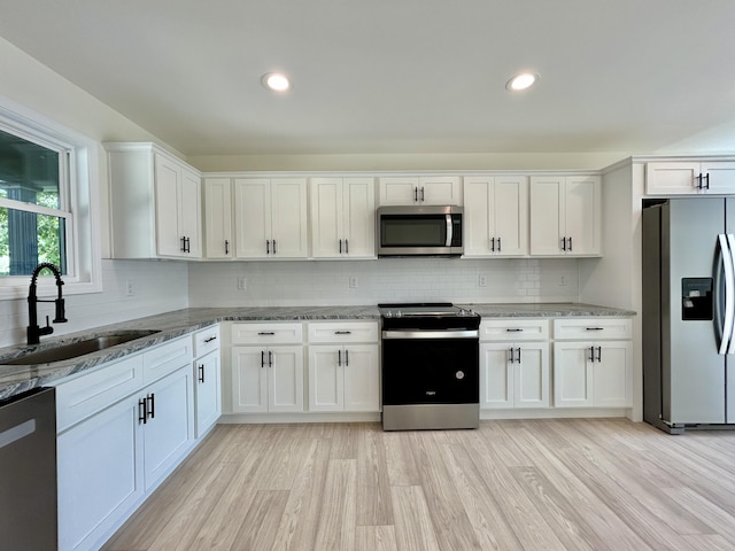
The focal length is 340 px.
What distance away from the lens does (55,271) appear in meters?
1.82

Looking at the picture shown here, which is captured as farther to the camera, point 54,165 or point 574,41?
point 54,165

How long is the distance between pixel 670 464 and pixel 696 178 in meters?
2.26

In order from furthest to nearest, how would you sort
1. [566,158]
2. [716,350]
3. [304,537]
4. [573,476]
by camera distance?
[566,158]
[716,350]
[573,476]
[304,537]

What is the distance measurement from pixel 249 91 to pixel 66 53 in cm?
97

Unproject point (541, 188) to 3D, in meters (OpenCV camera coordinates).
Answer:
(1.66, -0.83, 3.25)

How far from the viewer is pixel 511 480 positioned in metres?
2.10

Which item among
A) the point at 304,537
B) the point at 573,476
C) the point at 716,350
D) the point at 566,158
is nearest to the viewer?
the point at 304,537

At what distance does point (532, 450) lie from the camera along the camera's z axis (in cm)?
246

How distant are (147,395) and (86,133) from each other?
1.82 meters

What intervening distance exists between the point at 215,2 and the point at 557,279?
3626 mm

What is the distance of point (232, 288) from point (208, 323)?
945 mm

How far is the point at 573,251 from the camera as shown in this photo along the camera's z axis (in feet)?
10.7

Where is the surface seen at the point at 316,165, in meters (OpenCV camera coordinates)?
(-0.53, -1.14, 3.54)

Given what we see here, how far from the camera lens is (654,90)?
92.3 inches

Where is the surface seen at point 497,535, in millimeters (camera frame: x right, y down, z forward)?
(639, 1275, 1667)

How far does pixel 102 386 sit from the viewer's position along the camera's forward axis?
156 cm

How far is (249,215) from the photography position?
3221 millimetres

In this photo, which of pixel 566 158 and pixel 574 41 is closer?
pixel 574 41

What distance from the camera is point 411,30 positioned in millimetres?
1766

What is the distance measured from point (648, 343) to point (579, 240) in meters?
1.05

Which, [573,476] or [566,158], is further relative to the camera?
[566,158]

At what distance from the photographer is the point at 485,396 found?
291 cm
